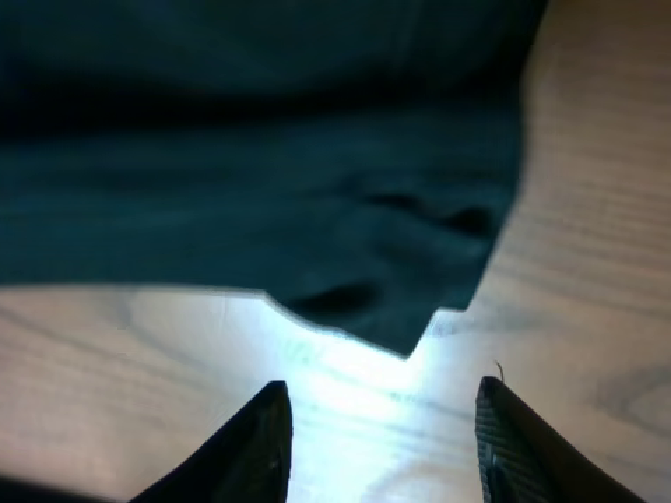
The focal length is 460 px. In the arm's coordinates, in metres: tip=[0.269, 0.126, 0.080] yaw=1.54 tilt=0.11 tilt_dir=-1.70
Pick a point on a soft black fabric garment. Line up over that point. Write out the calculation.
Soft black fabric garment: pixel (262, 146)
Spot straight below the gripper: (408, 243)
Error right in the picture: about -0.055 m
Error up in the picture: about 0.037 m
Picture right, in the arm's axes = (cos(yaw), sin(yaw)) = (cos(1.54), sin(1.54)) = (0.031, 1.000)
Picture up, in the arm's axes = (-sin(yaw), cos(yaw)) = (-1.000, 0.031)
Move = error right * picture right + error up * picture up = -0.055 * (0.031, 1.000) + 0.037 * (-1.000, 0.031) = (-0.039, -0.054) m
New position = tip + move = (0.269, 0.126) + (-0.039, -0.054) = (0.230, 0.072) m
Length of the move = sqrt((-0.039)^2 + (-0.054)^2) = 0.067 m
Lined up before the move (within 0.02 m)? 0.067 >= 0.02, so no
